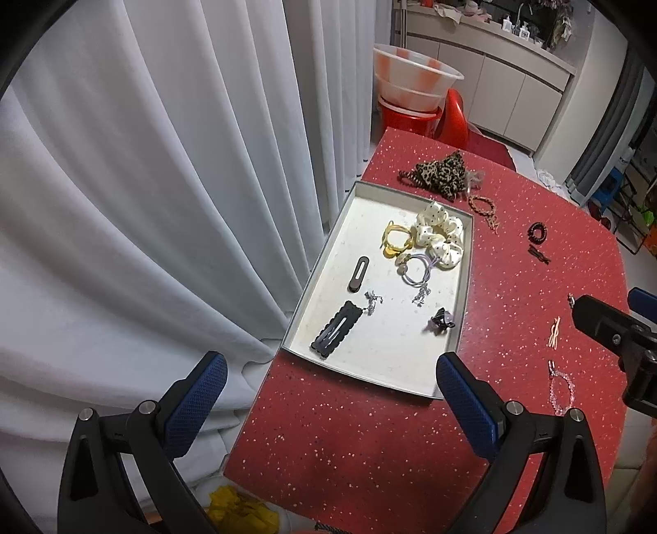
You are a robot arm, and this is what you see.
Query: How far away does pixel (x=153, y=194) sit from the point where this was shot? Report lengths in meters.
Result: 0.241
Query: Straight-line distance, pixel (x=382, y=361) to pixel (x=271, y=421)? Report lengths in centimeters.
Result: 16.4
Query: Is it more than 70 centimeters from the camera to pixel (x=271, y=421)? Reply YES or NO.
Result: NO
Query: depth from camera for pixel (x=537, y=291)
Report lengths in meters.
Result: 0.329
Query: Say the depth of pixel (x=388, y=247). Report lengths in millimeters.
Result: 365
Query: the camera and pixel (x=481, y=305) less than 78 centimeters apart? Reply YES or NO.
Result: YES
